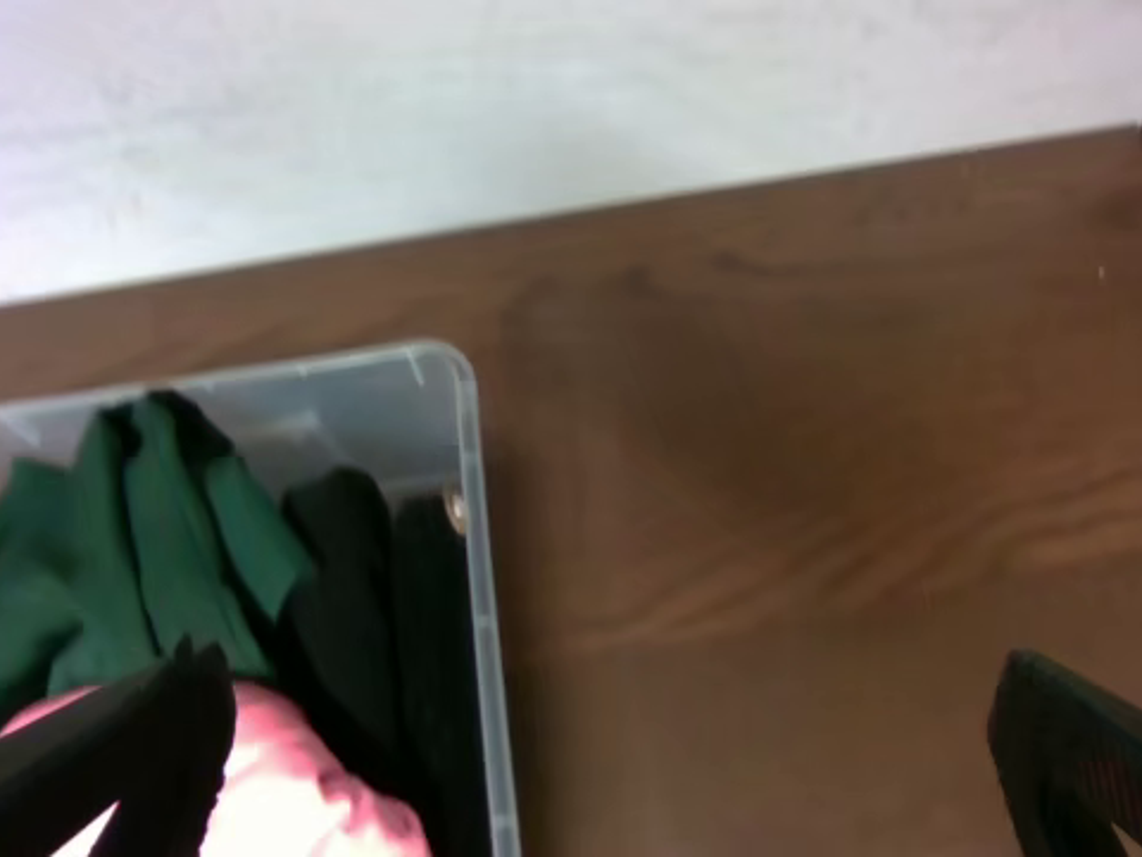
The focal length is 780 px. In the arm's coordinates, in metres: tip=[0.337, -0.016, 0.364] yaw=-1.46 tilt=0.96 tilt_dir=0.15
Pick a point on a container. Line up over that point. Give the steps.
Container: pixel (369, 408)
Where the gripper would land: (651, 835)
Error right in the image ≈ -0.156 m
Error up in the image ≈ 0.211 m
Image right, in the arm's axes = (cos(yaw), sin(yaw)) = (cos(-1.46), sin(-1.46)) = (0.111, -0.994)
Image up, in the arm's axes = (-sin(yaw), cos(yaw)) = (0.994, 0.111)
Move = error right × image right + error up × image up = -0.156 × (0.111, -0.994) + 0.211 × (0.994, 0.111) = (0.192, 0.178) m
Goal = tip + move = (0.337, -0.016) + (0.192, 0.178) = (0.529, 0.162) m
Distance to move = √(0.192² + 0.178²) = 0.262 m
Lined up already (within 0.02 m)? 0.262 ≥ 0.02, so no
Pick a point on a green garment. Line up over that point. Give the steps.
Green garment: pixel (136, 551)
Where the gripper would land: (651, 835)
Error right in the image ≈ -0.216 m
Error up in the image ≈ 0.100 m
Image right, in the arm's axes = (cos(yaw), sin(yaw)) = (cos(-1.46), sin(-1.46)) = (0.111, -0.994)
Image up, in the arm's axes = (-sin(yaw), cos(yaw)) = (0.994, 0.111)
Move = error right × image right + error up × image up = -0.216 × (0.111, -0.994) + 0.100 × (0.994, 0.111) = (0.075, 0.226) m
Goal = tip + move = (0.337, -0.016) + (0.075, 0.226) = (0.412, 0.210) m
Distance to move = √(0.075² + 0.226²) = 0.238 m
Lined up already (within 0.02 m)? 0.238 ≥ 0.02, so no
